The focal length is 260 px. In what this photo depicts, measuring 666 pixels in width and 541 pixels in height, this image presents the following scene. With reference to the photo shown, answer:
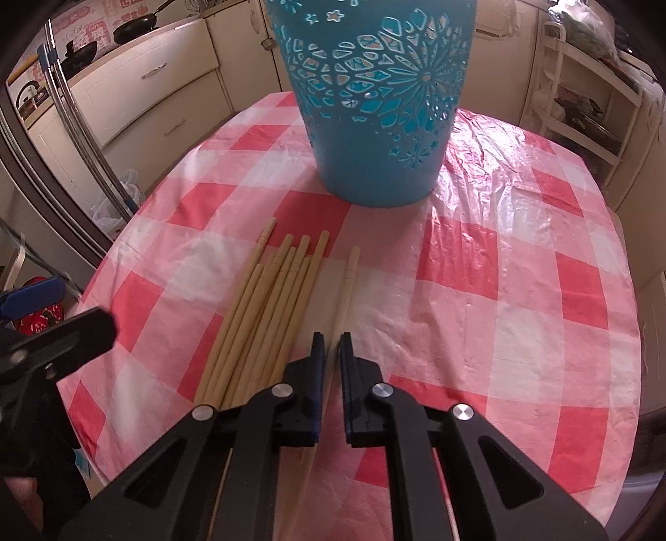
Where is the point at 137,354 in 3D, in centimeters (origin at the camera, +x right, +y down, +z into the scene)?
(-13.6, 5.3, 13.4)

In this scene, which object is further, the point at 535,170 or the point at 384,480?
the point at 535,170

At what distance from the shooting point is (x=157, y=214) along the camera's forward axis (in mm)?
207

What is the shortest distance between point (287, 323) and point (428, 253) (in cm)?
9.5

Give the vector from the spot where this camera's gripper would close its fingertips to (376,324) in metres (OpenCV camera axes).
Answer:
(0.022, -0.012, 0.003)

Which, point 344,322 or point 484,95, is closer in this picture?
point 344,322

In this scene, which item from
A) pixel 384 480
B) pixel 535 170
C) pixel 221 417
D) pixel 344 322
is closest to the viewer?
pixel 221 417

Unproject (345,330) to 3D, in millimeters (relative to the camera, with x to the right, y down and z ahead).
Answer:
(7, 27, 133)

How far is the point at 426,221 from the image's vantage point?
0.539 ft

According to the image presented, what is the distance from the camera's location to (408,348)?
0.404 feet

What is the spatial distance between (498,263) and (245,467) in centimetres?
16.8

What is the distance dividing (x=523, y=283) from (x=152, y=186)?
133.6 centimetres

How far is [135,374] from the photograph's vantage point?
0.126 m

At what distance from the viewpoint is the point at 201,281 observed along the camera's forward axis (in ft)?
0.527

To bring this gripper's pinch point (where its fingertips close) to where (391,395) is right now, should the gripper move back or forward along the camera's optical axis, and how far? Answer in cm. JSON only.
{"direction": "back", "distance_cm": 5.4}

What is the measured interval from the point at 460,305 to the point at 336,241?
8.6cm

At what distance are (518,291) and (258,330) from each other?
15.8 centimetres

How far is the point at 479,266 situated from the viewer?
142mm

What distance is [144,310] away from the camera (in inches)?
6.00

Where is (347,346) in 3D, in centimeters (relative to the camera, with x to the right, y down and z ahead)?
(0.7, 3.0, 11.0)

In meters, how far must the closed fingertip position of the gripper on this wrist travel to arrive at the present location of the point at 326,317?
0.018

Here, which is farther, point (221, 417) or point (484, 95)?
point (484, 95)

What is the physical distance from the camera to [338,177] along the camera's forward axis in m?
0.165

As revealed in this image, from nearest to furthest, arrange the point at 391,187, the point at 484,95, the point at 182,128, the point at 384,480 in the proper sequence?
the point at 384,480 < the point at 391,187 < the point at 484,95 < the point at 182,128

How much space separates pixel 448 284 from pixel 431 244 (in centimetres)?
3.0

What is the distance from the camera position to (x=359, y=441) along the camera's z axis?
6.6 centimetres

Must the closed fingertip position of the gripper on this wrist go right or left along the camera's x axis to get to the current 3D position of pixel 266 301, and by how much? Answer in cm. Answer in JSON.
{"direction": "left", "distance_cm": 4.0}
